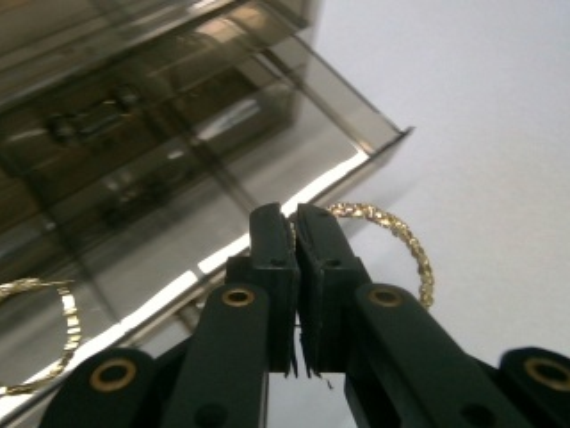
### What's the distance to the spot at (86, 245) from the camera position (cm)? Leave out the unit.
19.9

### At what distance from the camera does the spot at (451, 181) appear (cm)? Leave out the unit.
24.9

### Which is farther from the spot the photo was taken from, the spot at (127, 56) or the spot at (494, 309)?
spot at (494, 309)

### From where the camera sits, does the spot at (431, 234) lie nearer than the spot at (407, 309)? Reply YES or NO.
NO

